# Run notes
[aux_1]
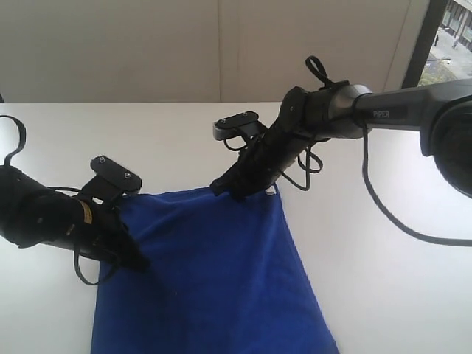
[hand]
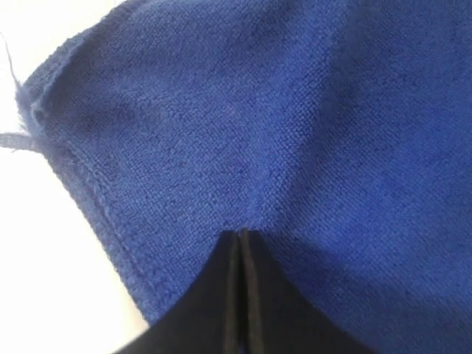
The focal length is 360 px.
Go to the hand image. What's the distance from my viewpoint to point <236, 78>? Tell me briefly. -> Point <236, 78> lies at roughly 0.13 m from the camera.
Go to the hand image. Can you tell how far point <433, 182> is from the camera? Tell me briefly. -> The z-distance from the camera to point <433, 182> is 0.12 m.
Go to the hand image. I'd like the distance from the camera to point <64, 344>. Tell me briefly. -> The range from the camera to point <64, 344> is 0.13 m.
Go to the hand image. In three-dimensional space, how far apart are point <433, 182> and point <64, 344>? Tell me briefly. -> distance from point <433, 182> to point <64, 344> is roughly 0.14 m
